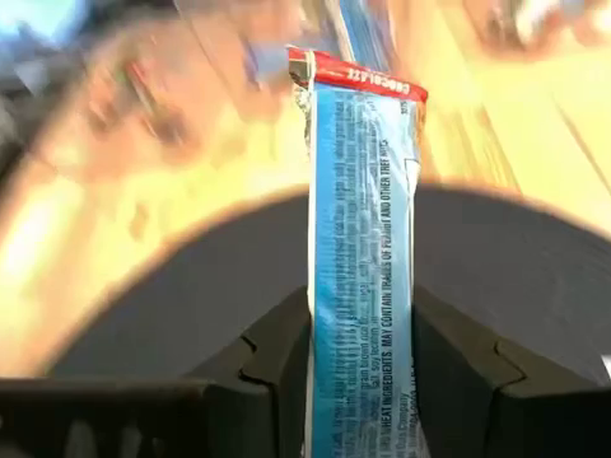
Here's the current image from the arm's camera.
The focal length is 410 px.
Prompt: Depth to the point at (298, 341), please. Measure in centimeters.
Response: 7.5 centimeters from the camera.

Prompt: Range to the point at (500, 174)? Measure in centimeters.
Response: The camera is 25.0 centimeters from the point at (500, 174).

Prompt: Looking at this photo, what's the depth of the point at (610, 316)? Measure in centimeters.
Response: It's about 18.2 centimeters away.

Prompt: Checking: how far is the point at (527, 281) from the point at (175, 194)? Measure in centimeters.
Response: Approximately 24.2 centimeters.

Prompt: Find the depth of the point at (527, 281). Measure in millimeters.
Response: Roughly 202 millimeters from the viewpoint.

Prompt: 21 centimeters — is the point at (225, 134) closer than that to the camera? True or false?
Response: False

